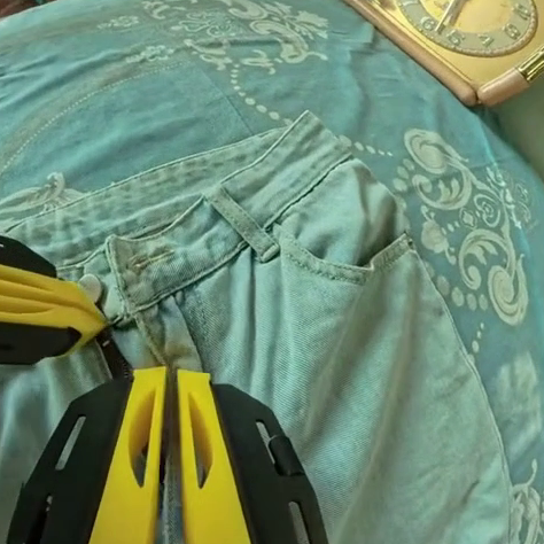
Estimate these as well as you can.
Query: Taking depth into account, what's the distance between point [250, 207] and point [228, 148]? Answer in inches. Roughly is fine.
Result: 3 inches
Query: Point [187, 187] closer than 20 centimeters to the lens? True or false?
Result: false
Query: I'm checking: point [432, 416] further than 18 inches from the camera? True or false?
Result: false
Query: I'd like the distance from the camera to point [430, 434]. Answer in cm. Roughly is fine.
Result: 24 centimeters
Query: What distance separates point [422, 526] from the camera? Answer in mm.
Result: 204 millimeters
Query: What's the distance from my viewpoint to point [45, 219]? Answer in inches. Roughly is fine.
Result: 9 inches
